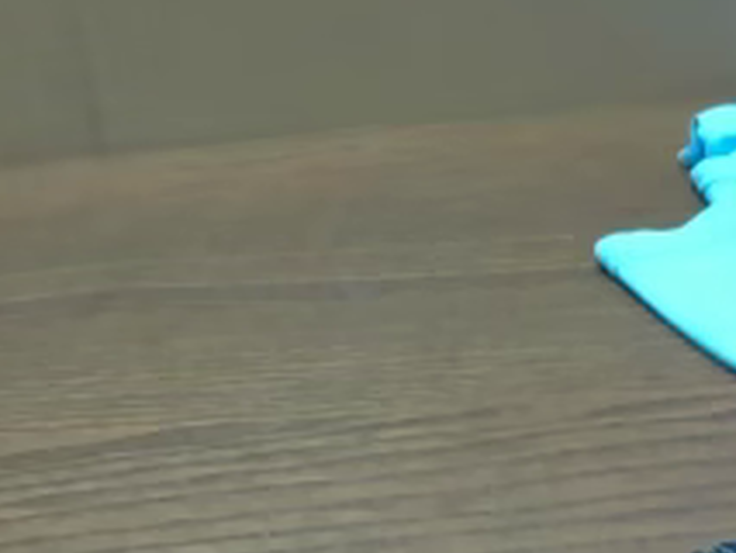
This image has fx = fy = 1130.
How much distance separates the camera from point (8,364)? Roughly is fine. Say it as you would aloud.
Answer:
four hundred fifty millimetres
What distance is point (84,540) from the camera at? Roughly is fine. Say it as you would aloud.
Answer:
three hundred sixty-three millimetres
I'd like the distance from the camera to point (672,108). Roughly is fine. Say it as you would aloud.
Answer:
six hundred twenty-eight millimetres
Estimate how far point (84,540) lies from point (637,309) in the physical scene. Roughly is fine. Say it as you would aloud.
Answer:
two hundred thirty millimetres
